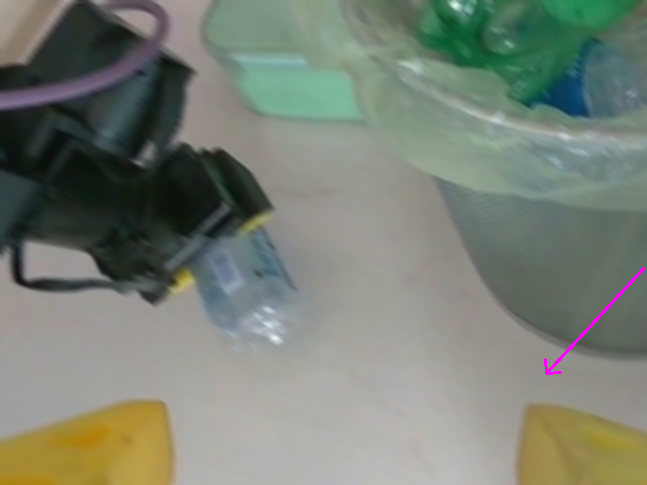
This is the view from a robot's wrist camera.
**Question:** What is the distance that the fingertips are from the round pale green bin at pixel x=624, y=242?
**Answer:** Approximately 254 mm.

